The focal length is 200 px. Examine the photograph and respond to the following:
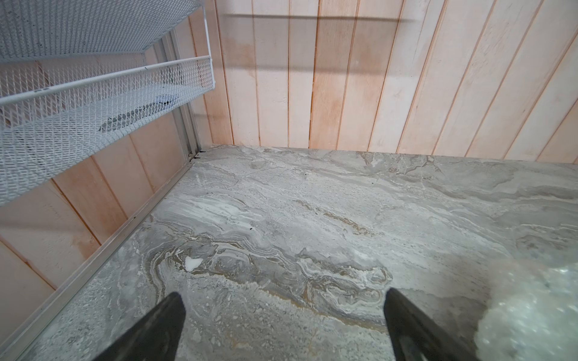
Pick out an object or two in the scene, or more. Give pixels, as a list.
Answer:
- bubble wrap [531, 315]

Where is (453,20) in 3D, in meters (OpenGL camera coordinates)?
(0.274, 0.249, -0.327)

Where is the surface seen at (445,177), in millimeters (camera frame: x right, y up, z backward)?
(292, 11, -366)

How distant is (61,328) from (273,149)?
38.1 cm

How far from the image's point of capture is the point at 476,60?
349mm

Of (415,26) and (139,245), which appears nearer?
(139,245)

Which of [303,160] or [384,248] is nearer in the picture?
[384,248]

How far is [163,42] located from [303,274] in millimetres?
438

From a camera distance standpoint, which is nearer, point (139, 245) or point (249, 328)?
point (249, 328)

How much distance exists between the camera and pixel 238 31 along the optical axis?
1.195ft

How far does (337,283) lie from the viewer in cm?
21.6

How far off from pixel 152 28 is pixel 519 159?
72.0cm

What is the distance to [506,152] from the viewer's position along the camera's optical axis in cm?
42.3

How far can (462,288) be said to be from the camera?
0.687ft

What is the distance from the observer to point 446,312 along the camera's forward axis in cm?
19.3

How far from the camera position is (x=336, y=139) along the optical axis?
44.4 cm

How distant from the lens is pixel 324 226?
0.28m

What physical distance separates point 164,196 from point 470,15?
0.56 metres
